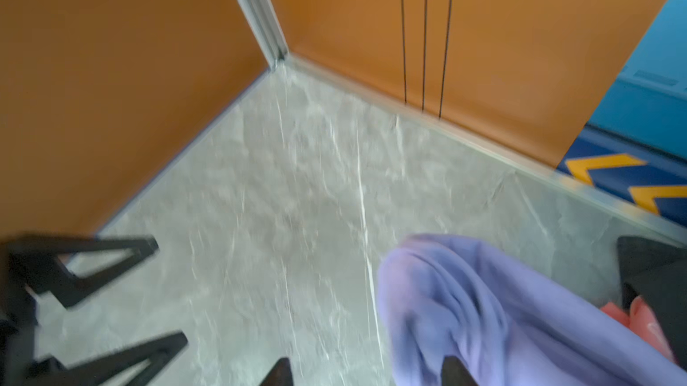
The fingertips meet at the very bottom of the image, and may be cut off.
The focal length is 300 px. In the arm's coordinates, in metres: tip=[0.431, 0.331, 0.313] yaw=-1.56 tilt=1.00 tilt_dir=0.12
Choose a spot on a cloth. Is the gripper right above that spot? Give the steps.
Cloth: pixel (642, 323)
Where the gripper would land: (405, 381)
Offset right in the picture: about 0.231 m
Offset up in the picture: about 0.045 m
Picture right, in the arm's axes = (cos(yaw), sin(yaw)) = (cos(-1.56), sin(-1.56)) = (0.011, -1.000)
Picture up, in the arm's axes = (-sin(yaw), cos(yaw)) = (1.000, 0.011)
Move = offset right * picture right + offset up * picture up = 0.231 * (0.011, -1.000) + 0.045 * (1.000, 0.011) = (0.048, -0.231) m
New position = tip + move = (0.431, 0.331) + (0.048, -0.231) = (0.479, 0.100) m
Distance to move = sqrt(0.048^2 + (-0.231)^2) = 0.236 m
Lined up (within 0.02 m)? 0.236 >= 0.02, so no
